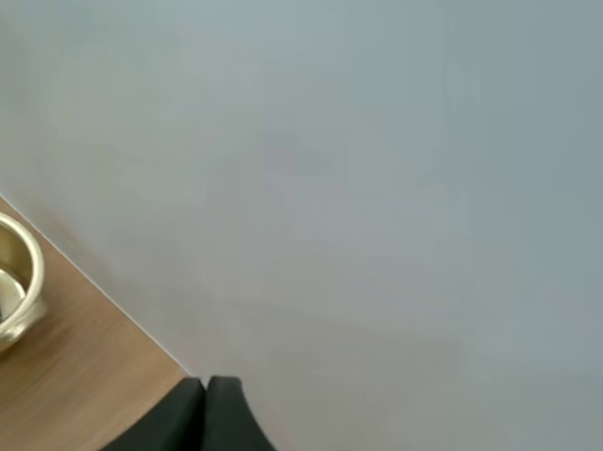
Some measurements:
Of the spot at column 31, row 383 and the spot at column 488, row 318, the camera is farther from the spot at column 31, row 383.
Of the spot at column 11, row 301 and the spot at column 594, row 56, the camera is farther from the spot at column 11, row 301.
Of the spot at column 515, row 153 and the spot at column 140, row 205, the camera is farther from the spot at column 140, row 205.
From the lens, the spot at column 90, row 66 is about 35.3 cm away.
The distance of the spot at column 140, row 205 from the spot at column 515, row 153 is about 29.1 cm.
The distance from the spot at column 11, row 301 to the spot at column 31, row 383 is 7.8 cm.
